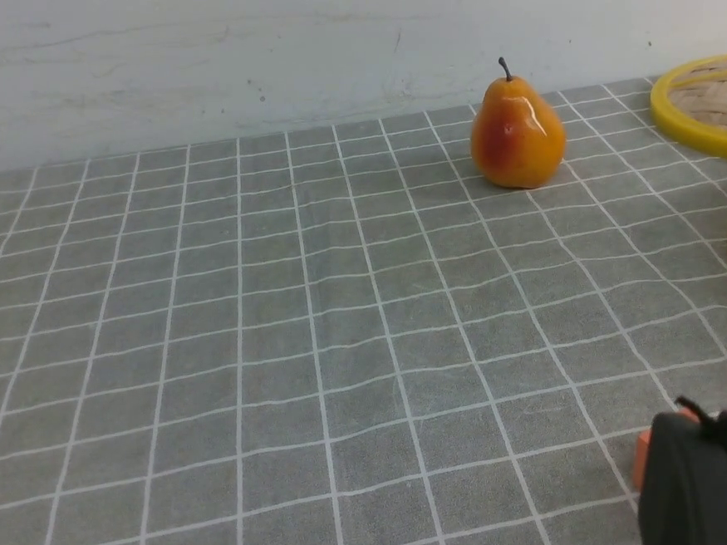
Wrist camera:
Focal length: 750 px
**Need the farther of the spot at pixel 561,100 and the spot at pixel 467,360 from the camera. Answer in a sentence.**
Comparing the spot at pixel 561,100 with the spot at pixel 467,360, the object at greater depth is the spot at pixel 561,100.

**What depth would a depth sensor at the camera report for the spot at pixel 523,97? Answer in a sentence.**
In camera coordinates, the spot at pixel 523,97 has a depth of 588 mm.

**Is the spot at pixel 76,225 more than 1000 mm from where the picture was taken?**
No.

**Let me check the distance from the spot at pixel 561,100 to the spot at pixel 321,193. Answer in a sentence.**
From the spot at pixel 561,100 to the spot at pixel 321,193 it is 296 mm.

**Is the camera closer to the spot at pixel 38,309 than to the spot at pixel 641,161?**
Yes.

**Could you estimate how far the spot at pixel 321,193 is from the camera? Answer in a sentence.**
From the viewpoint of this photo, the spot at pixel 321,193 is 670 mm away.

